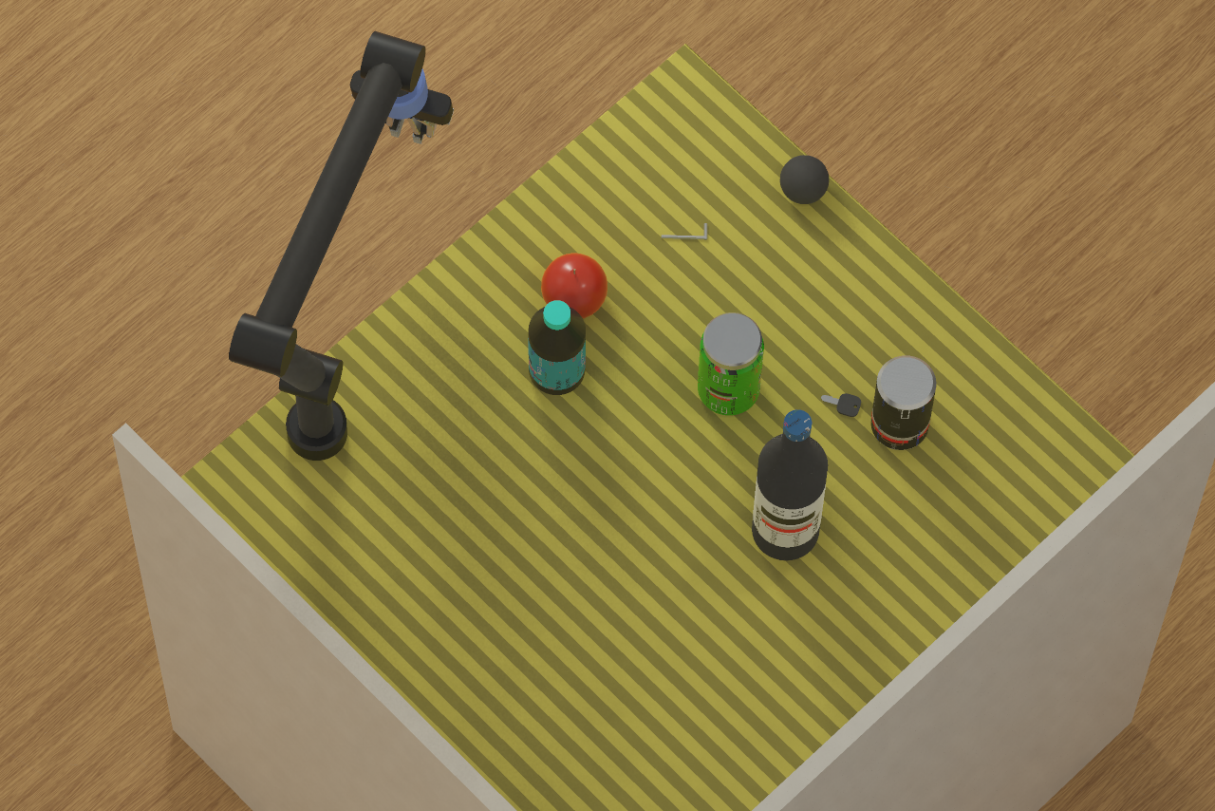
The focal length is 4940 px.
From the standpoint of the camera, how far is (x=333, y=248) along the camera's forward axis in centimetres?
646.3

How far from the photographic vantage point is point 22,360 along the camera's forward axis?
6.394 metres

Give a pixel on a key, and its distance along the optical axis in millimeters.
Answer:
(845,404), 5591 millimeters

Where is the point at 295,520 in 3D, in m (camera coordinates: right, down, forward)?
(-0.349, 0.129, 5.531)

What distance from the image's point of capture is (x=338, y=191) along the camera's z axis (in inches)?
203.93

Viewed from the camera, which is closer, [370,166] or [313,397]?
[313,397]

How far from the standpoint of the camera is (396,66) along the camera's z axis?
17.250 ft

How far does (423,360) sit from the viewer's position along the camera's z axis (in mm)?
5611

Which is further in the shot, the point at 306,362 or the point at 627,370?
the point at 627,370

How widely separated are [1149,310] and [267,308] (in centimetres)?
170.3

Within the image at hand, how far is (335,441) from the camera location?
553.4 centimetres

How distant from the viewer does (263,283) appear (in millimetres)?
6442

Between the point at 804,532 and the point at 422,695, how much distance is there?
1.503ft

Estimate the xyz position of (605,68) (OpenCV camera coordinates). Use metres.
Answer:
(-0.003, -0.448, 6.573)

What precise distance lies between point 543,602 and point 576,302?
0.348 metres

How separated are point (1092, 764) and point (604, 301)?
1016mm

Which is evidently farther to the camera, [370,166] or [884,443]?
[370,166]

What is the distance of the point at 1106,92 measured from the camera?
656.7cm

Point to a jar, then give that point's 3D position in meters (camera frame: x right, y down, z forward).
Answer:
[730, 364], at (0.136, -0.046, 5.462)
